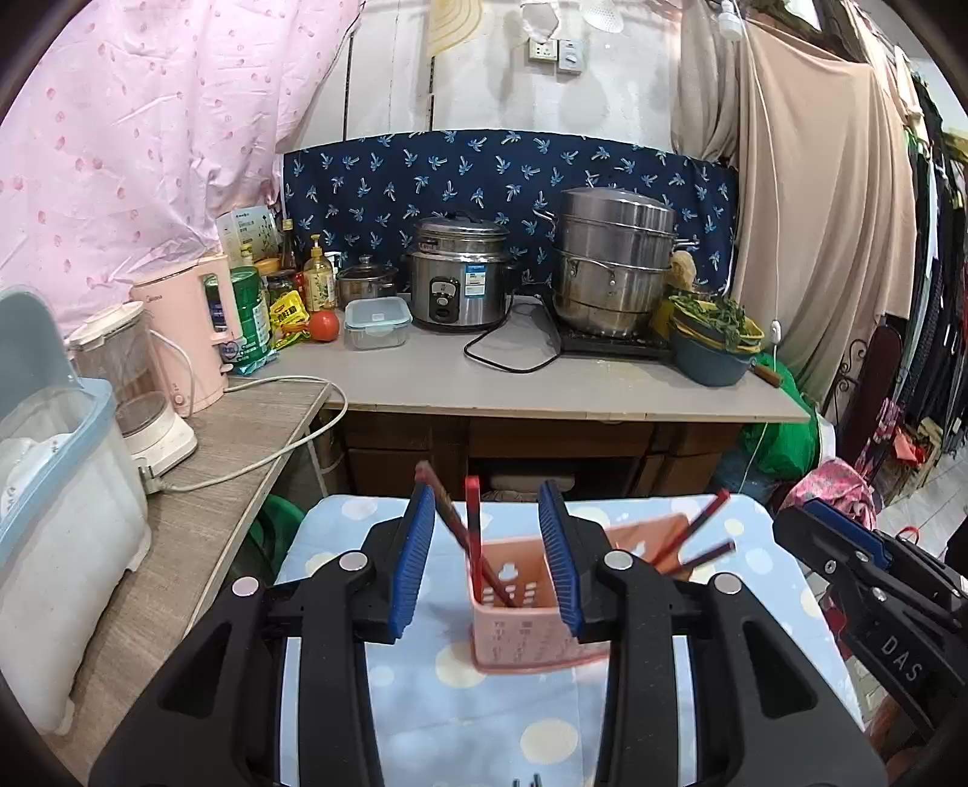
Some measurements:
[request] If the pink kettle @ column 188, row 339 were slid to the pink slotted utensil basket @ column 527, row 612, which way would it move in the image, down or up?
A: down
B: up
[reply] A
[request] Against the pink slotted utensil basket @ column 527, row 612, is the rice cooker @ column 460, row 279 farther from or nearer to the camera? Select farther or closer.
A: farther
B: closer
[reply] A
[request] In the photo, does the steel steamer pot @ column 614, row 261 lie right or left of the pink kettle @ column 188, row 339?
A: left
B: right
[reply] B
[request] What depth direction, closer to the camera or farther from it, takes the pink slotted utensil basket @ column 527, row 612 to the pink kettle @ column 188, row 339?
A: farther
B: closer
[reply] A
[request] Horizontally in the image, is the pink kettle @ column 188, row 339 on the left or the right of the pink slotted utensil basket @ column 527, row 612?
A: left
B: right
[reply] A
